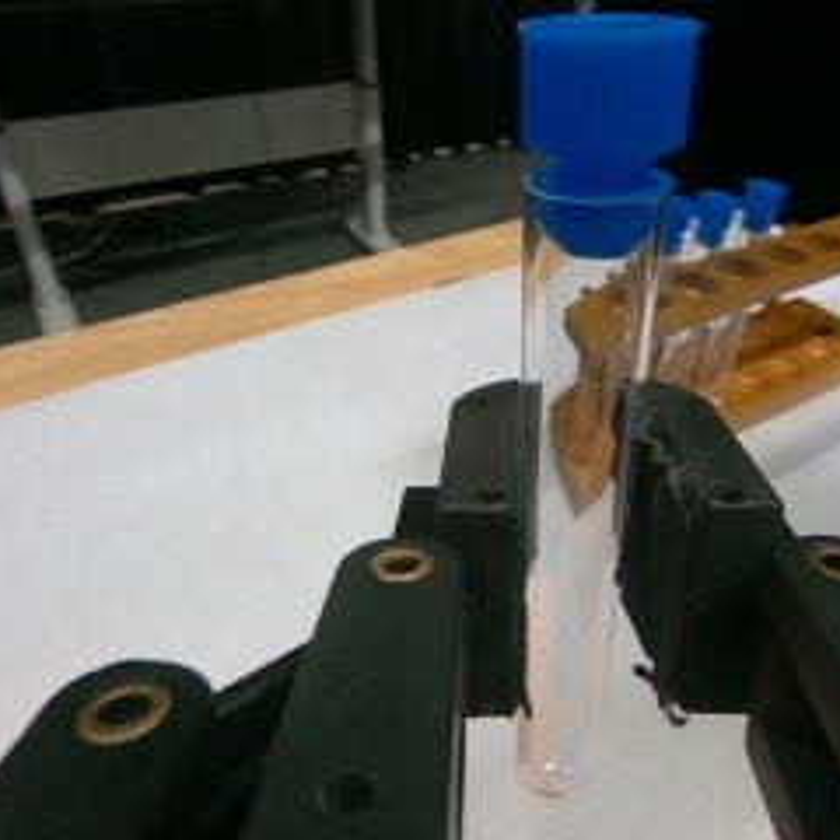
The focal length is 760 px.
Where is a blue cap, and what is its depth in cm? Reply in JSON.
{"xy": [603, 61], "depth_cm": 5.6}
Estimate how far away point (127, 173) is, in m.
1.58
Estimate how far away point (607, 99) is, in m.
0.06
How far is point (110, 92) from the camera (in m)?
1.70
